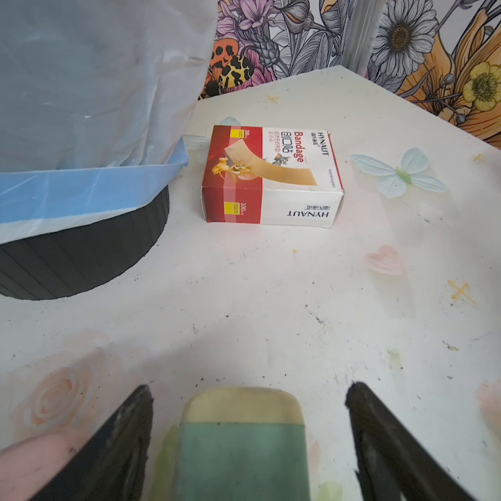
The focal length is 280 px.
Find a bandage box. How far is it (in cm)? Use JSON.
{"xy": [272, 180], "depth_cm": 26.8}
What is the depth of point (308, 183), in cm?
26.7
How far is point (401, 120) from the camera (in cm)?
43.7
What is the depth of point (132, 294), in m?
0.238
